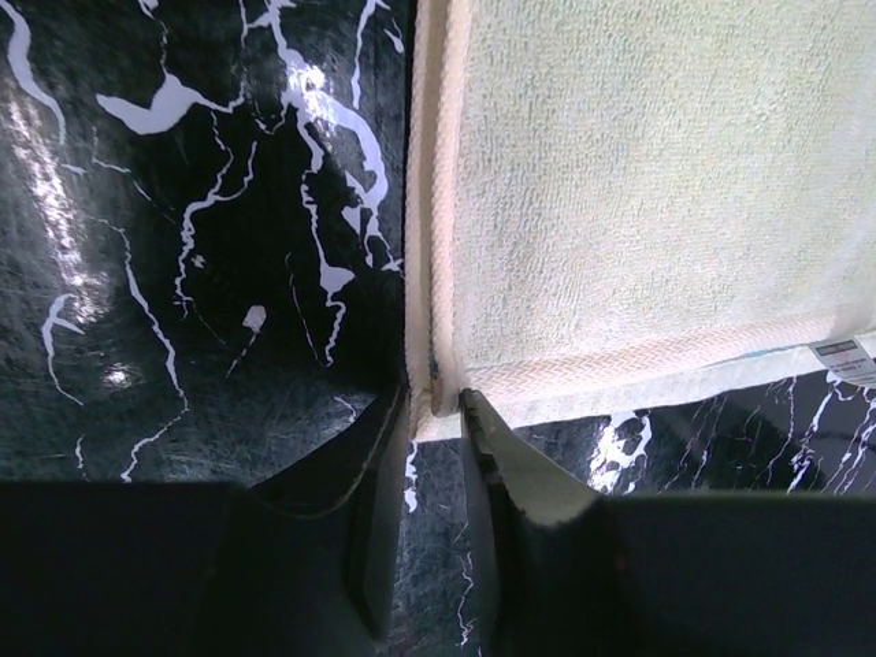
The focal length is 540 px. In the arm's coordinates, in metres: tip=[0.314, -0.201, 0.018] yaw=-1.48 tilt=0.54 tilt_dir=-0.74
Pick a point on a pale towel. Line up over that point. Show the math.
Pale towel: pixel (643, 174)
Going straight down, the gripper lands at: (433, 402)
Offset right in the image ≈ 0.063 m
Offset up in the image ≈ 0.057 m
Image right, in the arm's axes = (cos(yaw), sin(yaw)) = (cos(-1.48), sin(-1.48)) = (0.091, -0.996)
Image up, in the arm's axes = (-sin(yaw), cos(yaw)) = (0.996, 0.091)
Move = offset right × image right + offset up × image up = 0.063 × (0.091, -0.996) + 0.057 × (0.996, 0.091) = (0.063, -0.058) m
Target = tip + move = (0.314, -0.201) + (0.063, -0.058) = (0.377, -0.259) m
Distance to move = √(0.063² + (-0.058)²) = 0.086 m
Lined up before the move (within 0.02 m)? 0.086 ≥ 0.02, so no
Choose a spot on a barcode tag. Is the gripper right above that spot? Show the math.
Barcode tag: pixel (843, 356)
Going straight down, the gripper lands at: (433, 402)
Offset right in the image ≈ 0.187 m
Offset up in the image ≈ -0.025 m, after correcting for the viewing angle (in raw pixels, the point is above the landing spot)
Image right, in the arm's axes = (cos(yaw), sin(yaw)) = (cos(-1.48), sin(-1.48)) = (0.091, -0.996)
Image up, in the arm's axes = (-sin(yaw), cos(yaw)) = (0.996, 0.091)
Move = offset right × image right + offset up × image up = 0.187 × (0.091, -0.996) + (-0.025) × (0.996, 0.091) = (-0.008, -0.189) m
Target = tip + move = (0.314, -0.201) + (-0.008, -0.189) = (0.306, -0.390) m
Distance to move = √((-0.008)² + (-0.189)²) = 0.189 m
Lined up (within 0.02 m)? 0.189 ≥ 0.02, so no
